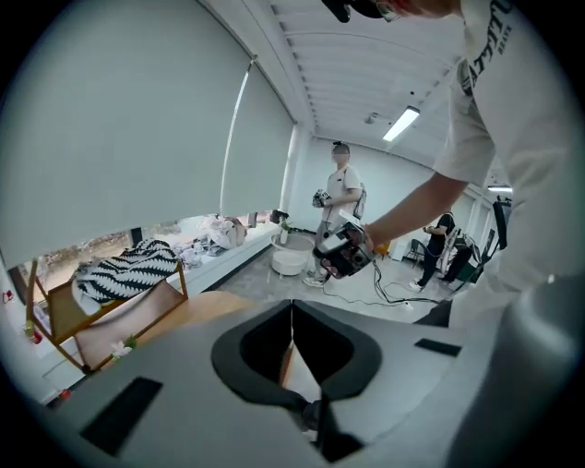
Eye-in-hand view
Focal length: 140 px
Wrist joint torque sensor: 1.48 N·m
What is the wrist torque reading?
The wrist joint torque reading is 1.48 N·m.
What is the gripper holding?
The gripper doesn't appear to be holding anything.
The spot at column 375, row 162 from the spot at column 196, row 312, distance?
about 4.53 m
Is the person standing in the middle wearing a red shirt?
No, that person's shirt is white.
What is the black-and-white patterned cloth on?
It is draped over a wooden-framed chair.
